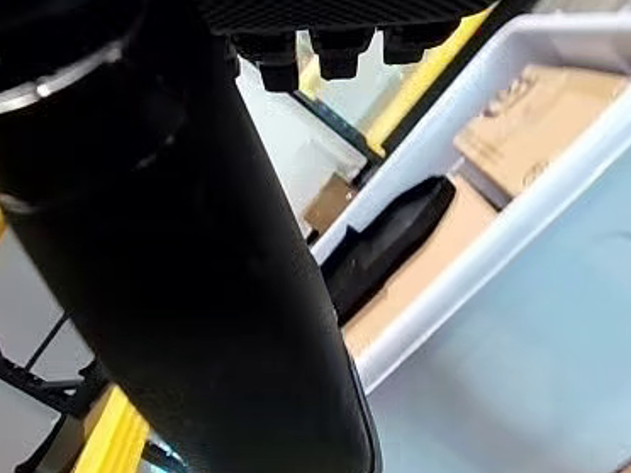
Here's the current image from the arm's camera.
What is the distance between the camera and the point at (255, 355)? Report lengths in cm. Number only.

6.3

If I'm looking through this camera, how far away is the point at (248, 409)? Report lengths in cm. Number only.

6.8

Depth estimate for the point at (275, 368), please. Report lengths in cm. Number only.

6.5

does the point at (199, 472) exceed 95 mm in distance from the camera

nope

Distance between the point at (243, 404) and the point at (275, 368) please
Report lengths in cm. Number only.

0.7

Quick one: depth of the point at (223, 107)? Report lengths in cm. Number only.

5.3

